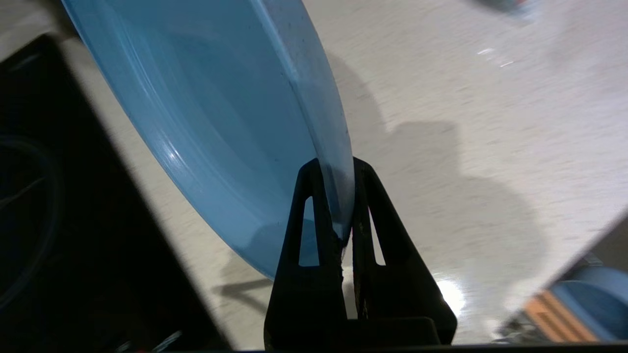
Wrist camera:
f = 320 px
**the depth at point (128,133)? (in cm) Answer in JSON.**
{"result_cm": 33.9}

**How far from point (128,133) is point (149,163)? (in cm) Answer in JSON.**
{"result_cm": 4.7}

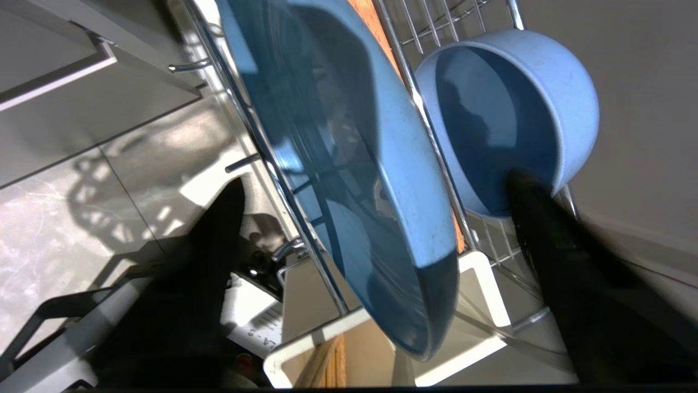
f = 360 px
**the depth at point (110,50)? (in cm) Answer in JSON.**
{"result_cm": 33.9}

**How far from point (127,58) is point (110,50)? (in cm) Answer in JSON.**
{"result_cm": 4.1}

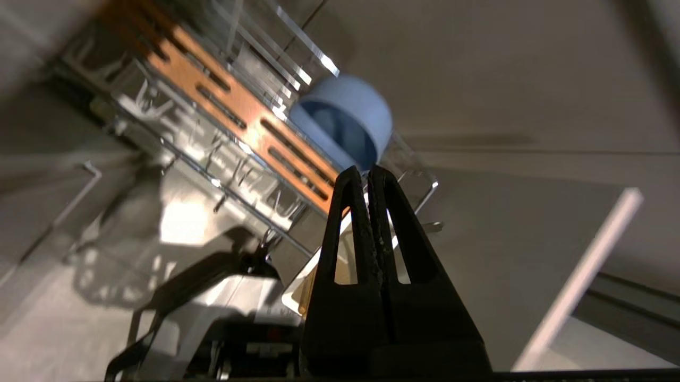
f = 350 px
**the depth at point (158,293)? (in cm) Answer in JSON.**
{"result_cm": 90.5}

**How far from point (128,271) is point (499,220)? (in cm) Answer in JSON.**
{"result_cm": 88.8}

